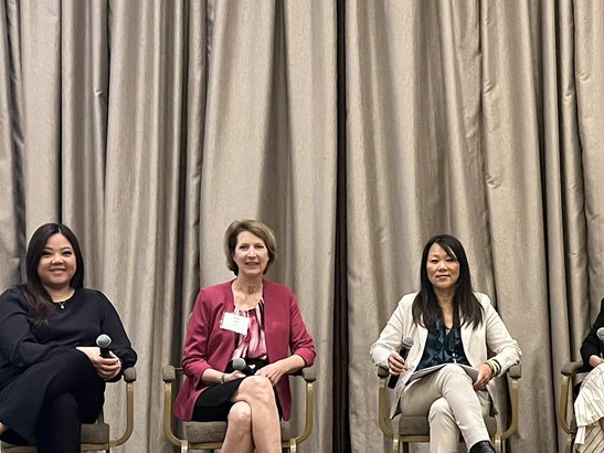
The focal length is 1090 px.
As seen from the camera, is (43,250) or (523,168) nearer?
(43,250)

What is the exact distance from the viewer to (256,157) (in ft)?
16.3

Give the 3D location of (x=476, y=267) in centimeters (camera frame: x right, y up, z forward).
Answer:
(78, -18, 482)

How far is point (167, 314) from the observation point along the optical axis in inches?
195

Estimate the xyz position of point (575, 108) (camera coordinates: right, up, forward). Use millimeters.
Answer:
(1227, 529, 4815)

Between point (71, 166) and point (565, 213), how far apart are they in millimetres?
2220

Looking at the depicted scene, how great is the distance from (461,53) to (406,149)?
0.50 metres

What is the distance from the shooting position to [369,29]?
197 inches

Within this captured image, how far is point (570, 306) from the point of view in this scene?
188 inches

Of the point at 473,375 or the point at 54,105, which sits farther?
the point at 54,105

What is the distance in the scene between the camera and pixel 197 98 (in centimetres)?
502

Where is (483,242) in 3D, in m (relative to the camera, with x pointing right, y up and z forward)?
(0.81, -0.07, 4.83)

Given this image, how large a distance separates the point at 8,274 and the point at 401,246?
178 centimetres

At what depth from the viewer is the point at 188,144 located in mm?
5044

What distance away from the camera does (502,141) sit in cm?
483

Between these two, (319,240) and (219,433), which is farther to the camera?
(319,240)

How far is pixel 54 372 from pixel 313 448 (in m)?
1.55

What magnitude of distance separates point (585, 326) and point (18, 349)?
2406 mm

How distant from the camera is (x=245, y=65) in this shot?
16.5ft

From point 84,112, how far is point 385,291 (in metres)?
1.59

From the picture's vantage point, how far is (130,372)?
3.97m
